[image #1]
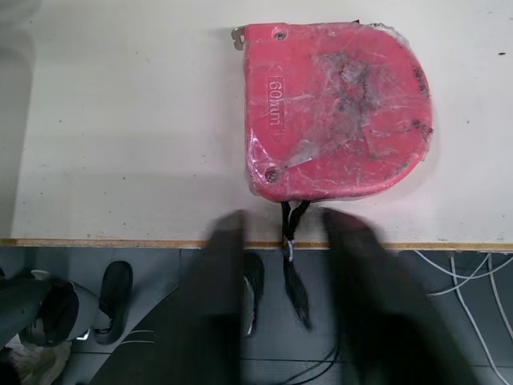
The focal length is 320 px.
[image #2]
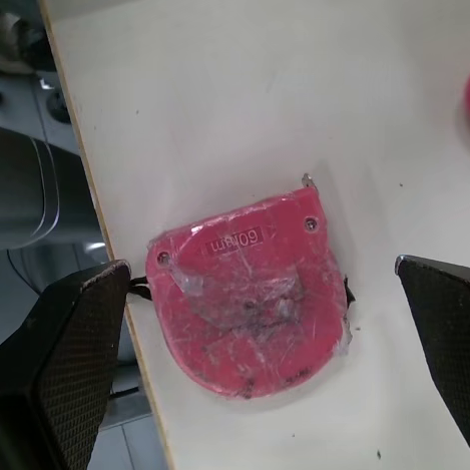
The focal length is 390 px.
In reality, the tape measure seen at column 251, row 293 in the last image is 2.2 inches wide.
